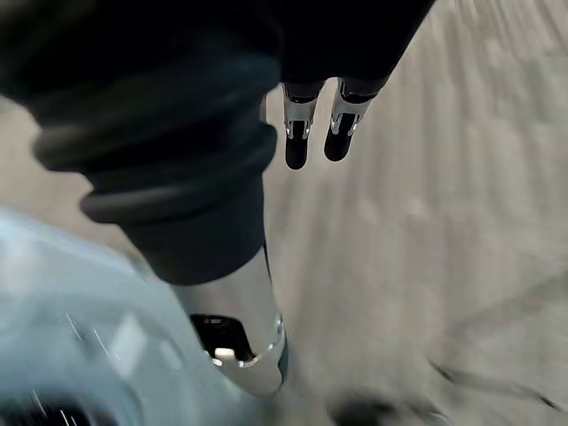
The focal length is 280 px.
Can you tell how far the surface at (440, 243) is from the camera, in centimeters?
58 centimeters
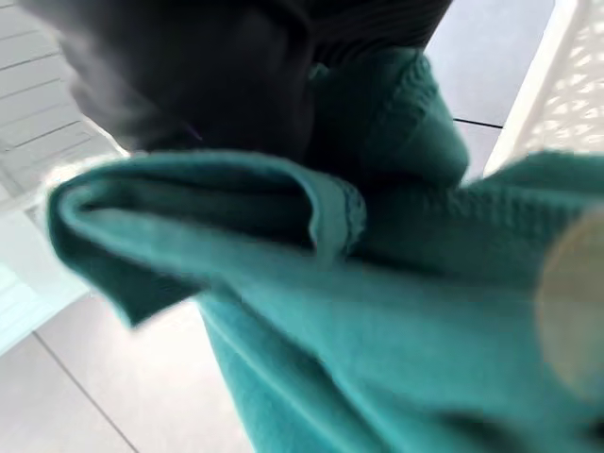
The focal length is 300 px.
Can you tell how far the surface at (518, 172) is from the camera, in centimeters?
8 centimeters
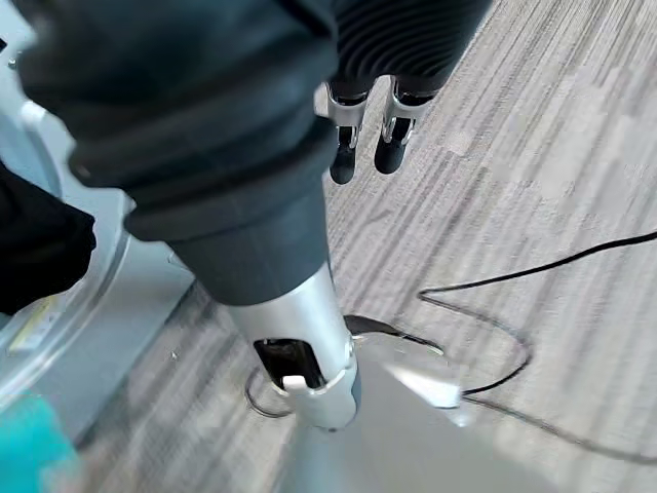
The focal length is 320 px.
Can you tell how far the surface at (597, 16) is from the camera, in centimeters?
65 centimeters
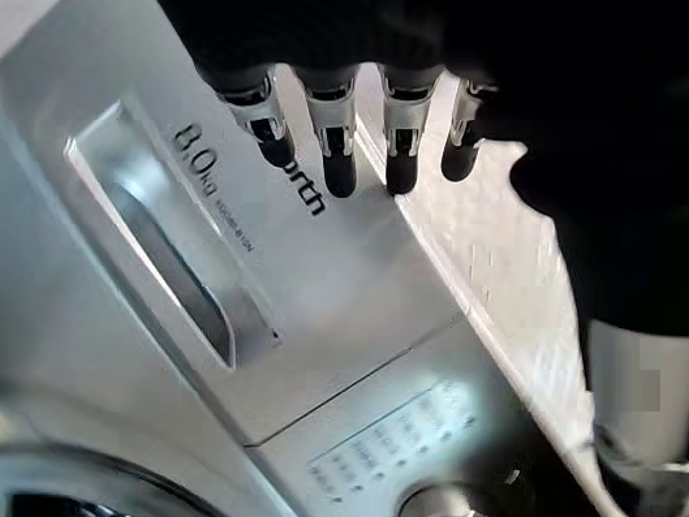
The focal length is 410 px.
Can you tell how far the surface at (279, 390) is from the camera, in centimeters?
21 centimeters
